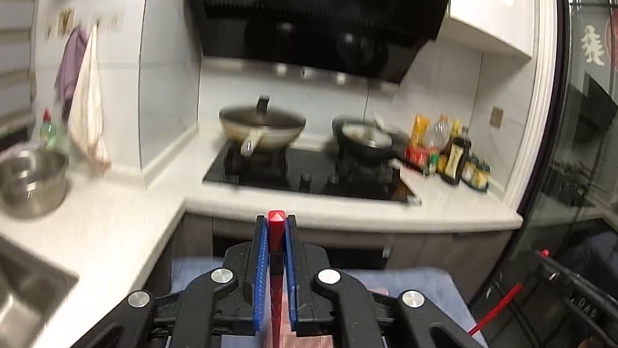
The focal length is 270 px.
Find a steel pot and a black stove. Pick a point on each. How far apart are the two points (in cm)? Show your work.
Steel pot: at (258, 127), depth ≈ 88.5 cm
Black stove: at (332, 183), depth ≈ 87.3 cm
Offset across the image ≈ 30.2 cm
Depth offset = 88.5 − 87.3 = 1.2 cm
Total distance = √(offset across the image² + depth offset²) = √(30.2² + 1.2²) = 30.2 cm
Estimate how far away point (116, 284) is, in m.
0.399
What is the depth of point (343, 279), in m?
0.074
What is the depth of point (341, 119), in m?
1.100
